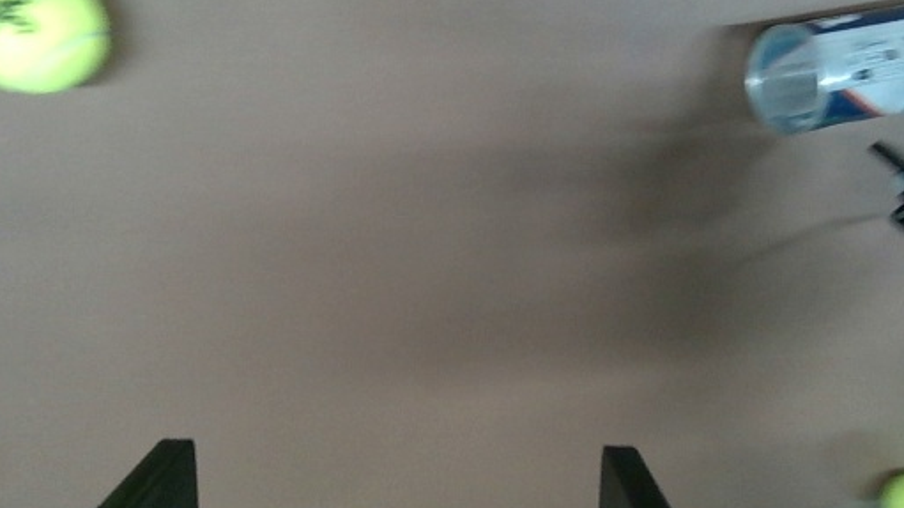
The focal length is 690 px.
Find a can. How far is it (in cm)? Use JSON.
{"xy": [874, 64], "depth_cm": 43.0}
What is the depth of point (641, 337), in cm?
56.7
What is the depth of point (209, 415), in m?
0.50
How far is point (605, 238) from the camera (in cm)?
52.6
